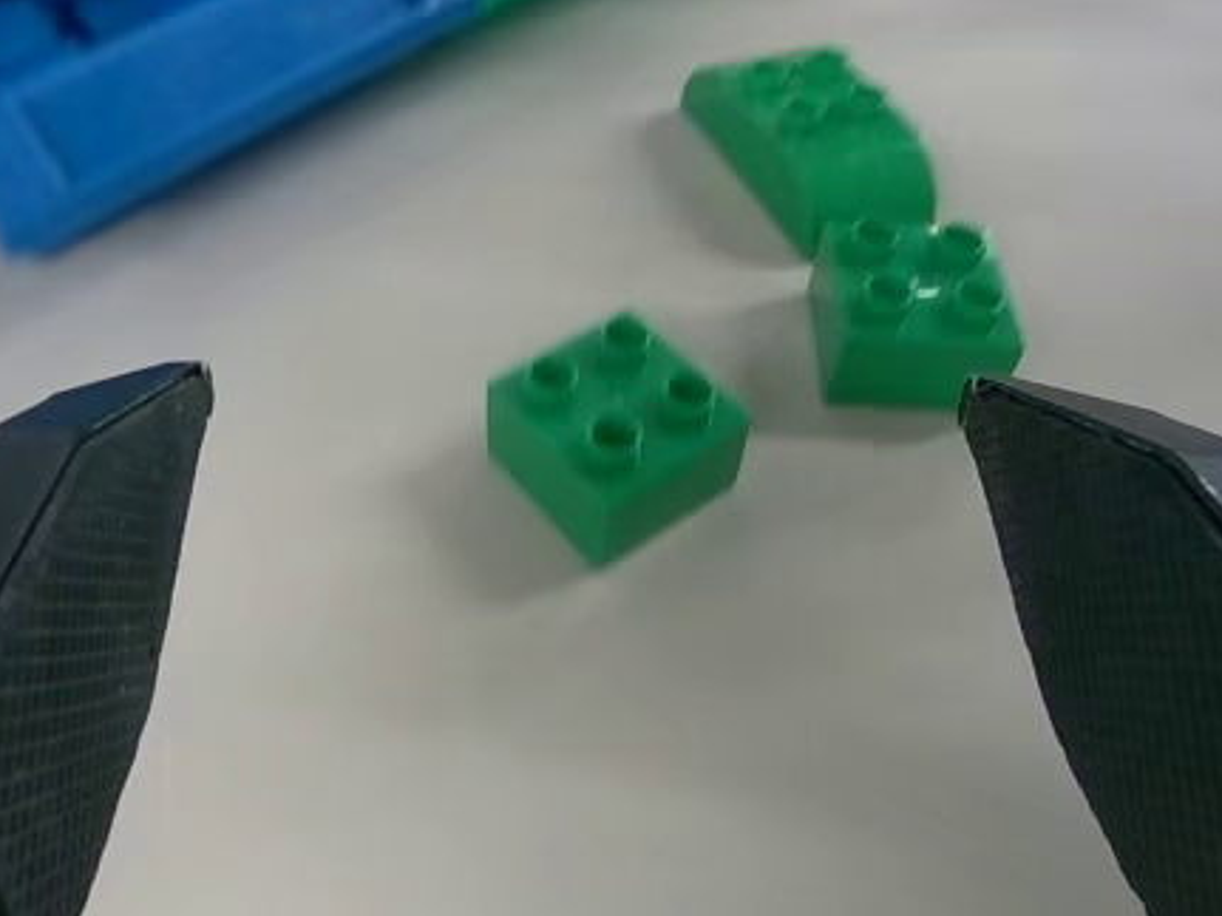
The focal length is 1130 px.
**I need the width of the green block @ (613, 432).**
~1.4 in.

